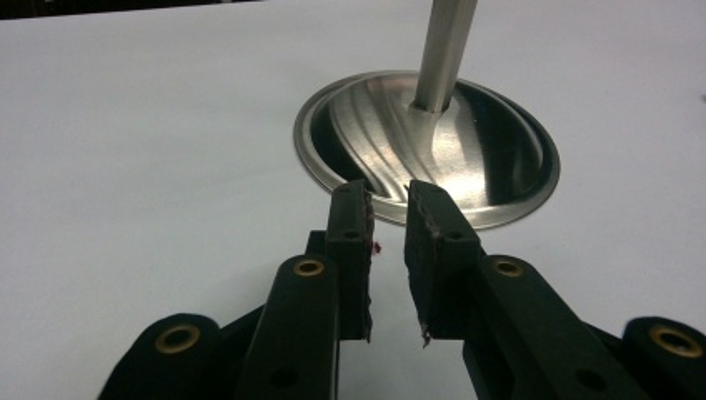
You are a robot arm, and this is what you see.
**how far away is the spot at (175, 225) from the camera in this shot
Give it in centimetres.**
15.4 cm

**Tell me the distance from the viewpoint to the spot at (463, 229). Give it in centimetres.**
7.9 cm

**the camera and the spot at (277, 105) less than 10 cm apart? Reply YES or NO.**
NO

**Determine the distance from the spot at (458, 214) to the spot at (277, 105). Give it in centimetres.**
16.8 cm

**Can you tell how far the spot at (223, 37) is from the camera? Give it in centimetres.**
29.2 cm

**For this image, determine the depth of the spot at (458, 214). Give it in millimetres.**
86 mm

